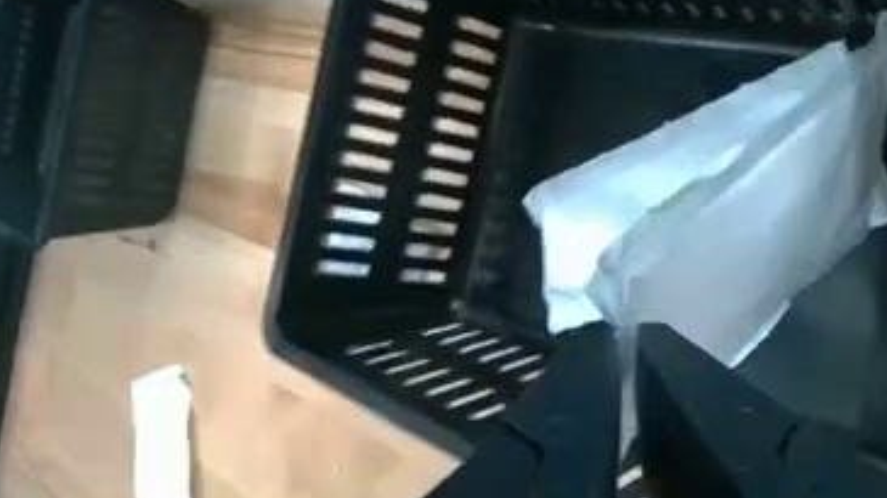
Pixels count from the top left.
[request] Compute the distance along the gripper's forward axis from the finger tips to the basket near (88, 44).
[reply] 181 millimeters
[request] lateral/vertical alignment correction for the basket near (88, 44)
[reply] Left 175 millimeters and up 16 millimeters
